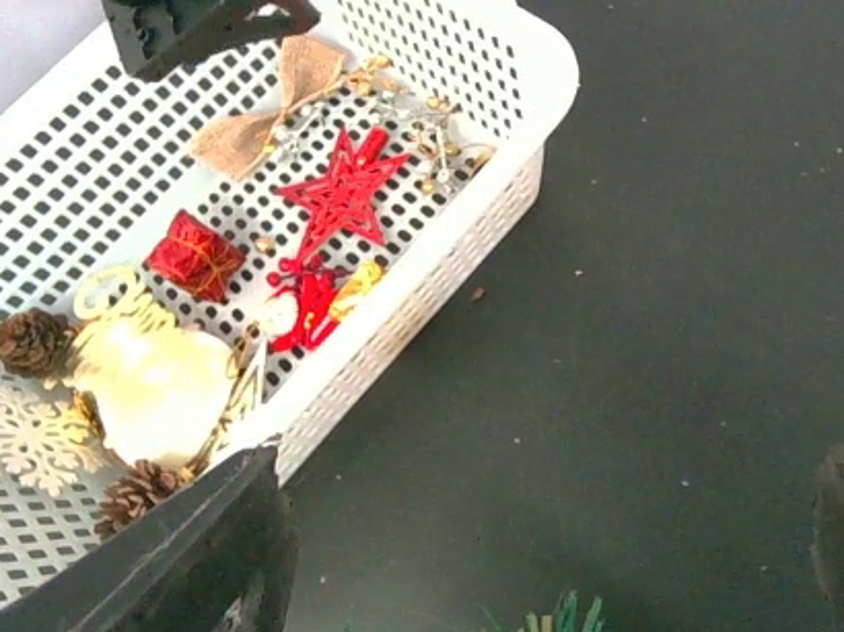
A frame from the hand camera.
Input: If you cut the picture in two and binned the half with the burlap bow, which half, left or right, did you bin?
Output: Left
Input: Which way, left or right, should a helper shove the red star, as seen by the camera, so the gap between it and the gripper grows?
Output: Left
